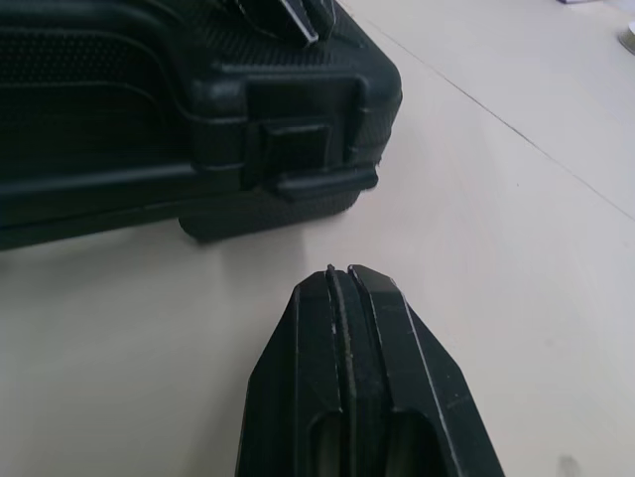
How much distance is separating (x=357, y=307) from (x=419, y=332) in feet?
0.038

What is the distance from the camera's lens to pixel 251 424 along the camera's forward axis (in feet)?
0.184

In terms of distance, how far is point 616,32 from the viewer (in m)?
0.373

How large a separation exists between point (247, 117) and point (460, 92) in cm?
18.6

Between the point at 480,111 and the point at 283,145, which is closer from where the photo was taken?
the point at 283,145

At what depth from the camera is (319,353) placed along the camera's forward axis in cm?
6.2

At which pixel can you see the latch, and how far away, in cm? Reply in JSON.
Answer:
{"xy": [297, 148], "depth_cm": 9.6}

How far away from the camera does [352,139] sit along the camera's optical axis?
104 mm

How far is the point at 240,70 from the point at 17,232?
0.056m

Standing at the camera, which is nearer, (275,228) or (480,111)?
(275,228)

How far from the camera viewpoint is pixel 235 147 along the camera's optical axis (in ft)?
0.287

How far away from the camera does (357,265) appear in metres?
0.087

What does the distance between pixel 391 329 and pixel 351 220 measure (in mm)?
81

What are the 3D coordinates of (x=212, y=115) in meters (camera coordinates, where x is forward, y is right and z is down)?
(0.080, -0.022, -0.025)

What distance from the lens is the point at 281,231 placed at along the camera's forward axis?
0.440 ft

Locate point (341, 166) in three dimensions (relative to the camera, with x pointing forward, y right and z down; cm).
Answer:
(11.2, 0.6, -2.1)

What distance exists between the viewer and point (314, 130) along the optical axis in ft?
0.313

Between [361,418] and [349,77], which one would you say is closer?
[361,418]
